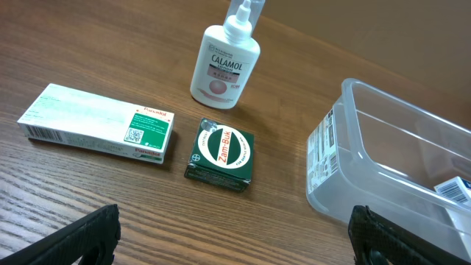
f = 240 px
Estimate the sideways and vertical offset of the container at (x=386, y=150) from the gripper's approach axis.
Right by 207 mm / down by 92 mm
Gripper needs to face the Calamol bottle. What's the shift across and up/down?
Left by 6 mm / up by 41 mm
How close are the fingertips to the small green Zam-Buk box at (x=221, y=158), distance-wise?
Roughly 138 mm
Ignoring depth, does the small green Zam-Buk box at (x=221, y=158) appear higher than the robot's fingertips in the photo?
Yes
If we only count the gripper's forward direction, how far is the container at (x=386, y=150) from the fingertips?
Roughly 211 mm
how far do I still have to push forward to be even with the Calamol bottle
Roughly 185 mm
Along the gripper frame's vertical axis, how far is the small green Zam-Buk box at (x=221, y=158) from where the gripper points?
Down by 52 mm
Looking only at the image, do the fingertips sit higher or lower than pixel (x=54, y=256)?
Higher
